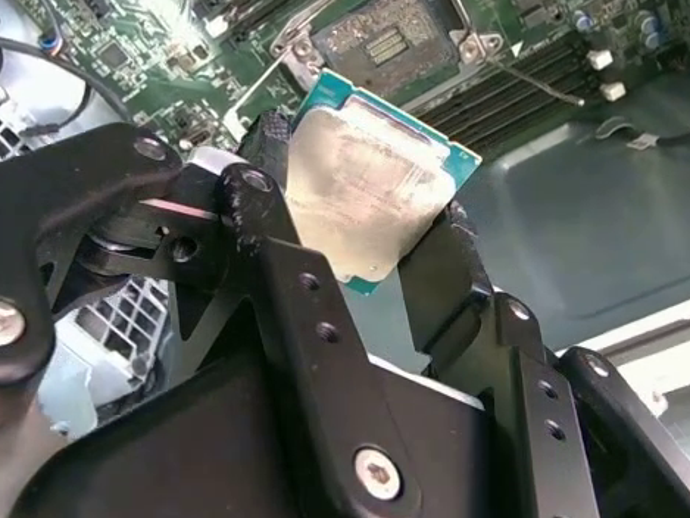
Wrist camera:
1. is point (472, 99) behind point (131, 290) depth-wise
nope
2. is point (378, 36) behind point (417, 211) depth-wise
yep
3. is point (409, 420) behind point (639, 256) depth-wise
nope
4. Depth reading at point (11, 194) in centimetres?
roughly 7.5 cm
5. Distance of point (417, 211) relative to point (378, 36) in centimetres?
roughly 17.1 cm
